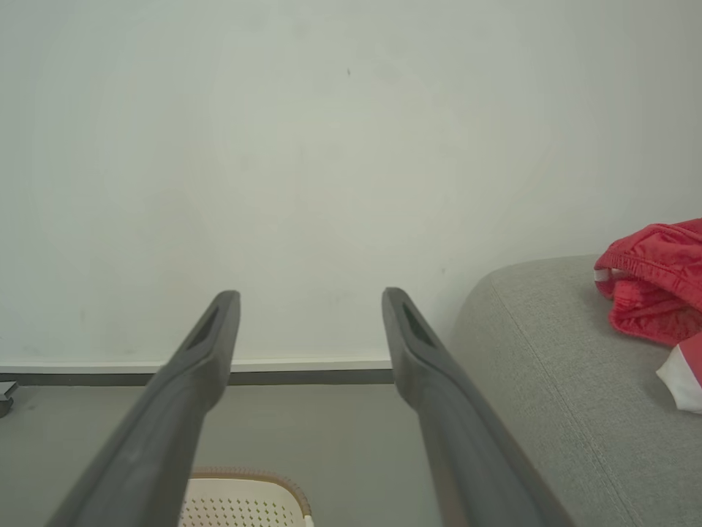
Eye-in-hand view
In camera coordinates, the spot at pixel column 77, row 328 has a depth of 71.3 centimetres.
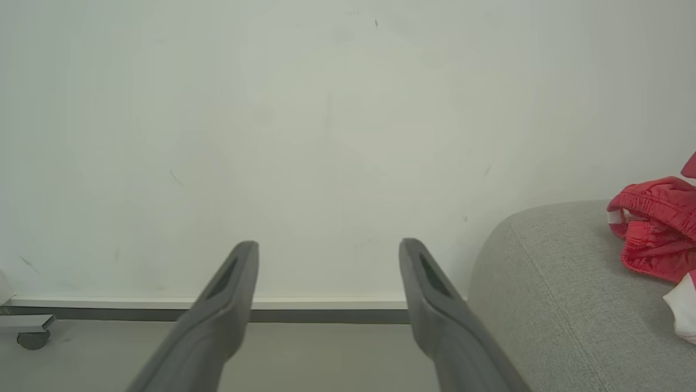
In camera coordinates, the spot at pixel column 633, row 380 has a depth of 25.4 centimetres.
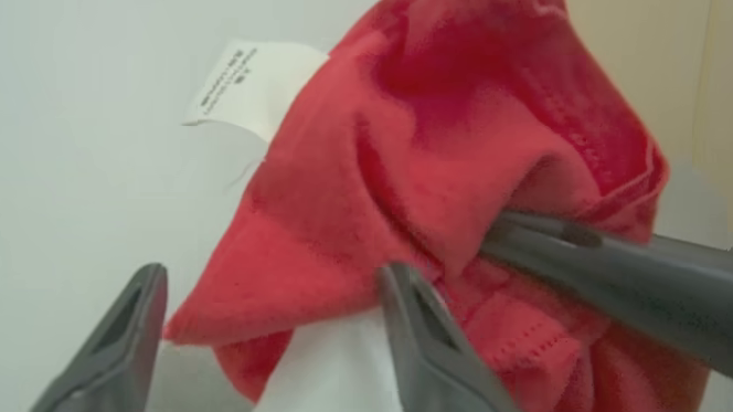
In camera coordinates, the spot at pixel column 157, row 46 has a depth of 64.3 centimetres.
